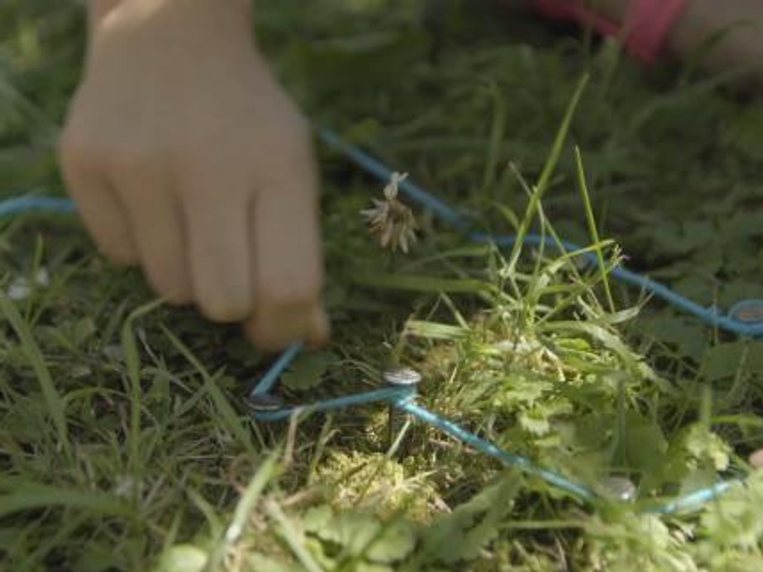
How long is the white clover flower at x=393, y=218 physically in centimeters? It comes to about 2.1cm.
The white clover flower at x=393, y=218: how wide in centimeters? It's about 1.3cm across.
